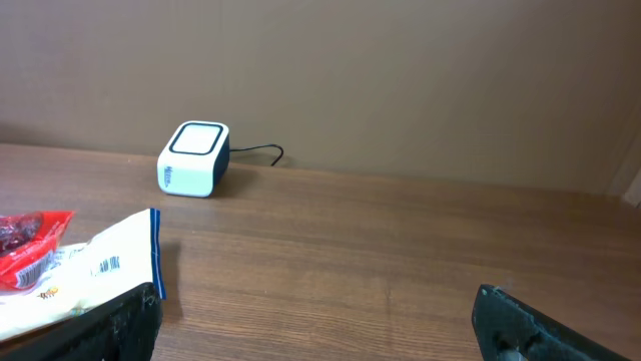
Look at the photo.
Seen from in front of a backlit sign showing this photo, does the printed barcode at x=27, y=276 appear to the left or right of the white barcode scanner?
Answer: left
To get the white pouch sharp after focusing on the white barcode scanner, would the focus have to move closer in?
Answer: yes
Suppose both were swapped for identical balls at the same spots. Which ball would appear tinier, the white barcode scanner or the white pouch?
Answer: the white barcode scanner
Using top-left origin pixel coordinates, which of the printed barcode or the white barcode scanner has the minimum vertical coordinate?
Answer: the white barcode scanner
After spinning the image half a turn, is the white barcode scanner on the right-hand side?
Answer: yes
